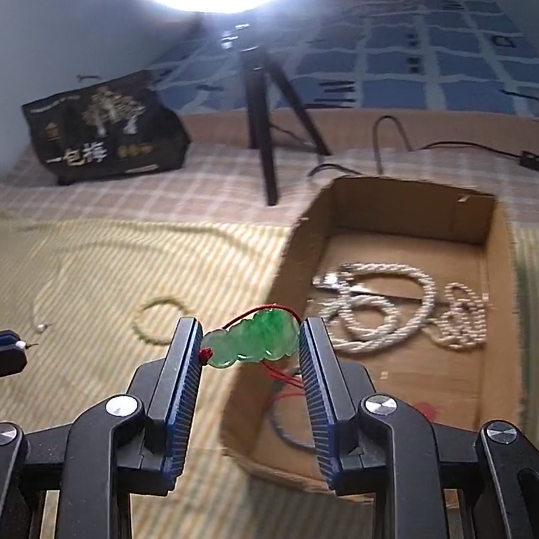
farther from camera: the green jade pendant located at x=267, y=335 or the cardboard box located at x=447, y=230? Reply in plain English.
The cardboard box, it's more distant.
Estimate the physical length of the green jade pendant located at x=267, y=335 from the picture. A rough figure will do. Reply in plain English.
Around 3 centimeters, longest side.
